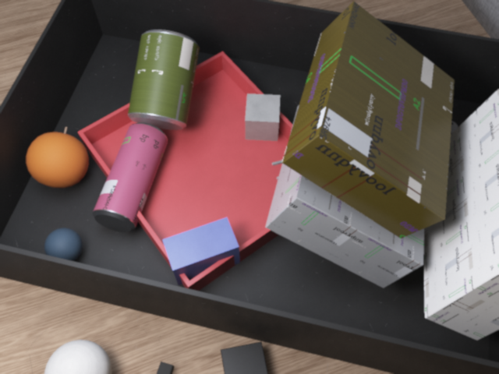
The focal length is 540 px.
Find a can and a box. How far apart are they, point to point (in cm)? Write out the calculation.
Can: at (130, 178), depth: about 64.5 cm
Box: at (375, 125), depth: about 50.8 cm
Difference in the image plane: about 26.5 cm
Depth difference = 64.5 - 50.8 = 13.7 cm
Distance = sqrt(difference in the image plane^2 + depth difference^2) = sqrt(26.5^2 + 13.7^2) = 29.8 cm
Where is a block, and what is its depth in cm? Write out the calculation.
Pixel: (201, 248)
Edge pixels: (170, 262), (235, 239)
Apparent span = sqrt((235 - 170)^2 + (262 - 239)^2) = 69 px
Actual span: about 7.7 cm
Depth = focal length * actual span / apparent span = 540 * 7.7 / 69 = 60.3 cm
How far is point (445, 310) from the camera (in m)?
0.515
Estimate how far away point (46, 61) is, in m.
0.687
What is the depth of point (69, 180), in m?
0.662
